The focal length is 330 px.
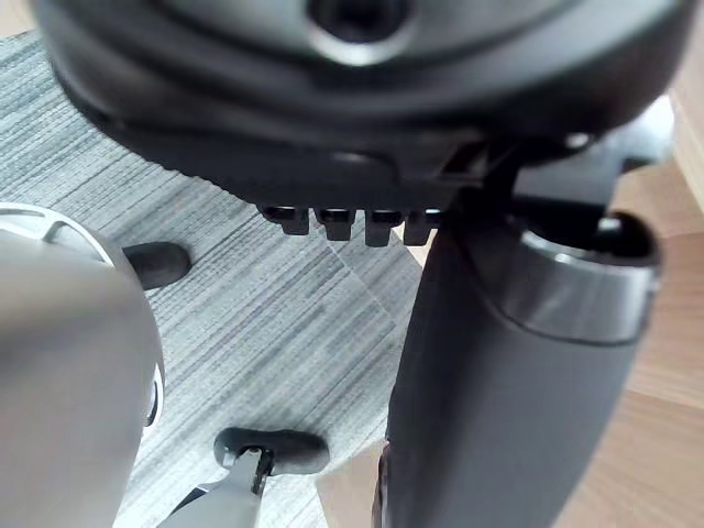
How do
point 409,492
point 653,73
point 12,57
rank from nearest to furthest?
point 653,73
point 409,492
point 12,57

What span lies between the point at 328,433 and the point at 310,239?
0.355 meters

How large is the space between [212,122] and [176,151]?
1.0cm

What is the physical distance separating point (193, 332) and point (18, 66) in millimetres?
465

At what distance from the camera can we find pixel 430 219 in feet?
0.324

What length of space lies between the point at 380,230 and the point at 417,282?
1.728 feet

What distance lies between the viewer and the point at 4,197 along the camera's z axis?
45.7 cm

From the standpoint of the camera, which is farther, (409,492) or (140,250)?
(140,250)

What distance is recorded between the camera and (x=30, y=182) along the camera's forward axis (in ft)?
1.529

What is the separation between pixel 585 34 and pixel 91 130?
0.658 metres

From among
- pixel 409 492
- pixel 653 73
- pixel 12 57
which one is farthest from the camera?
pixel 12 57

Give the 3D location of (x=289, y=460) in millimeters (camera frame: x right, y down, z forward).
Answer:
(-128, 303, 549)

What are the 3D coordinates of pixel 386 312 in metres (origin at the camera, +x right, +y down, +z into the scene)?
(0.039, 0.064, 0.627)

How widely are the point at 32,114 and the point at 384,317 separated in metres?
0.628

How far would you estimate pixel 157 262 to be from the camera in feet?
1.608

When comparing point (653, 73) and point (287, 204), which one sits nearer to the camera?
point (653, 73)

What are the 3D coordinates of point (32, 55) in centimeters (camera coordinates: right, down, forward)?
(-49.3, -33.0, 46.5)

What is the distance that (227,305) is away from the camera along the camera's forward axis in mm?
544

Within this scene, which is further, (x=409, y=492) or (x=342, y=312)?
(x=342, y=312)

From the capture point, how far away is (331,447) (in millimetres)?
598

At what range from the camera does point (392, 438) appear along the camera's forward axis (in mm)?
79

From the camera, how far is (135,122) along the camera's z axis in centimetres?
4.7

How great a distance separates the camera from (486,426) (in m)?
0.054
